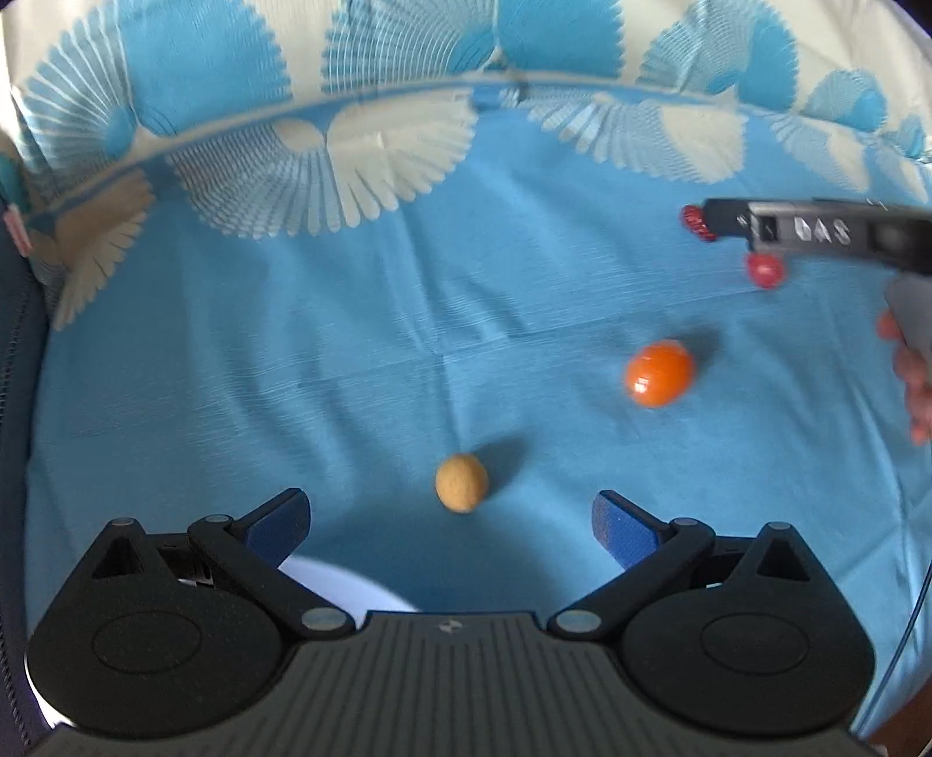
Interpolating halfway from the small tan round fruit at (460, 483) toward the orange fruit at (659, 372), is the new point to the right or left of where you started? right
Would cropping away the left half of this picture keep the part of the blue cloth at (291, 361) in view? no
